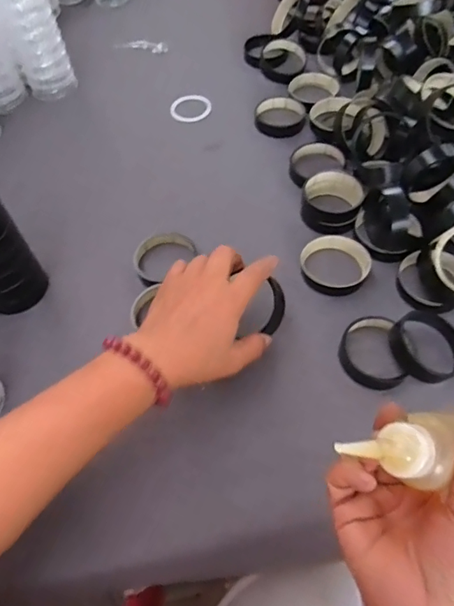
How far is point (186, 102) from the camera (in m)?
0.677
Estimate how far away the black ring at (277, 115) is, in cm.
64.8
